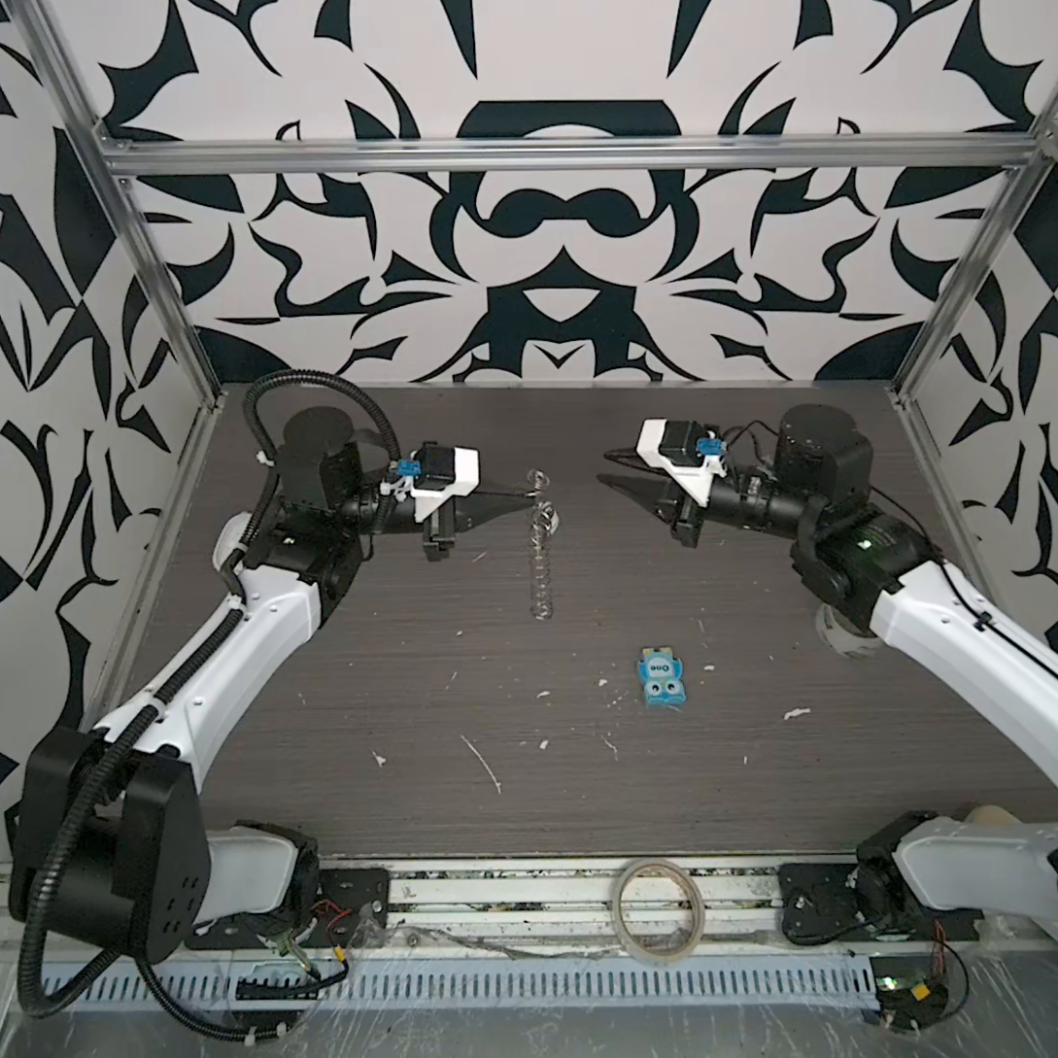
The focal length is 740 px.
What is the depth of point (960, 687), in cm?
50.9
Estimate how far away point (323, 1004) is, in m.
0.706
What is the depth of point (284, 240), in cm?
105.5
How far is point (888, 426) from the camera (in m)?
1.222
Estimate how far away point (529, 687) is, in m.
0.908
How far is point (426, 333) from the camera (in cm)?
118.3
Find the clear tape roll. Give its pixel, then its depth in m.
(697, 888), 0.758 m
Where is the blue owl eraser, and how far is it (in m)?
(664, 676), 0.899 m
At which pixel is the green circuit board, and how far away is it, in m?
(911, 994), 0.717 m
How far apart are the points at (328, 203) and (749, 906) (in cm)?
99.4
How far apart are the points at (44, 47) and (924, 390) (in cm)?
132.6
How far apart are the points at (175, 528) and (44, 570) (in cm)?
23.1
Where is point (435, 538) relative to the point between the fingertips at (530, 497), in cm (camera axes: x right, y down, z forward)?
-8.3, 3.3, -5.1
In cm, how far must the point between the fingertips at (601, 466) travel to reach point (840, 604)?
24.0
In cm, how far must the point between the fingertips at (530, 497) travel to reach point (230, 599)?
27.4
